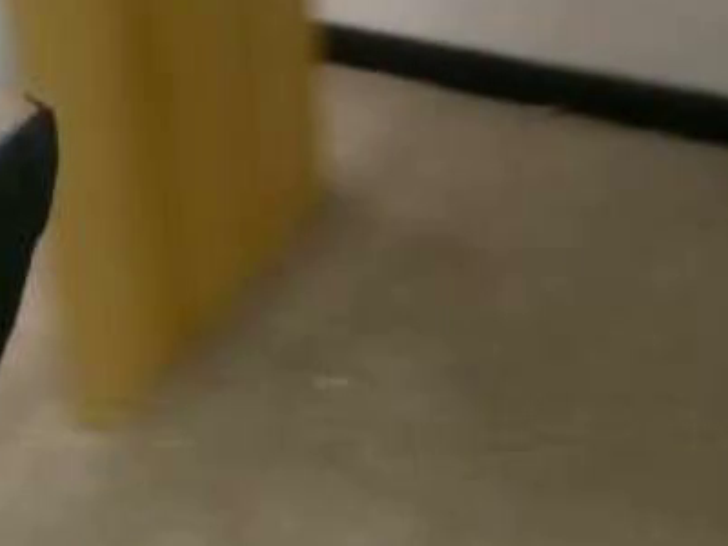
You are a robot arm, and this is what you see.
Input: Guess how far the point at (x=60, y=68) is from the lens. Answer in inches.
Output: 27.6 inches.
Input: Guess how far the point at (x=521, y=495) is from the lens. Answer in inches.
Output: 29.6 inches.
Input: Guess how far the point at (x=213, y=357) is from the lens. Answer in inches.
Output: 35.2 inches.
